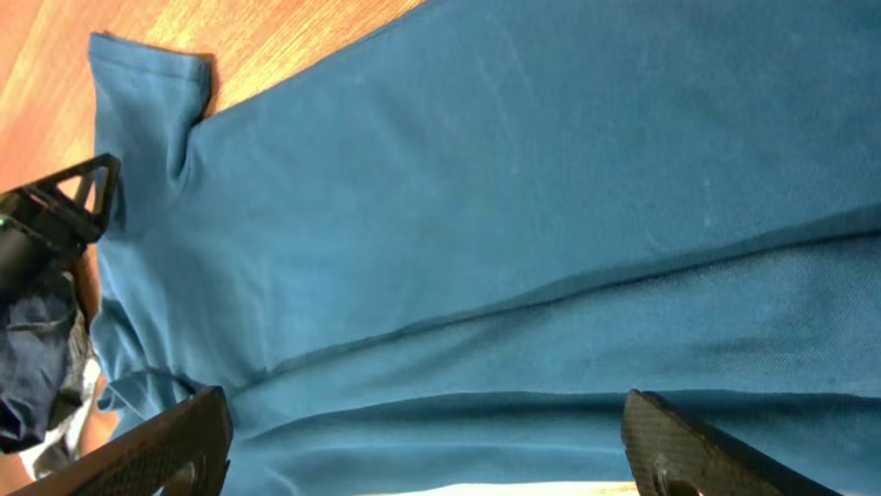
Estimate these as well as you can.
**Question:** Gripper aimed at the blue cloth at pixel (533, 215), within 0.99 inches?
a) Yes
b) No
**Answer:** b) No

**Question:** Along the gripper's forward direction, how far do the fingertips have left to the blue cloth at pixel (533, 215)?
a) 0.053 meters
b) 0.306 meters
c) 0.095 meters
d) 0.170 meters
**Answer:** d) 0.170 meters

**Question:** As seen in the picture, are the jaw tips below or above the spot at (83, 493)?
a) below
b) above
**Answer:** b) above

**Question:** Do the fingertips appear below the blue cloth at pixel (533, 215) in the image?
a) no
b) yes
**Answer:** b) yes

